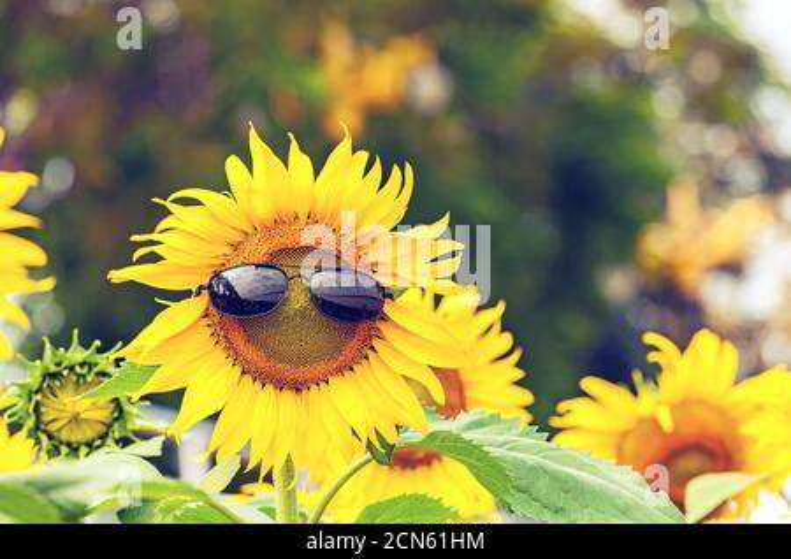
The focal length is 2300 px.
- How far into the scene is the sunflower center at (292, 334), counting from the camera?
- 1.66 m
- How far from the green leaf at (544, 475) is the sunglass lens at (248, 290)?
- 0.24 m
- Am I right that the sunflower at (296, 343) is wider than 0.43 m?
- nope
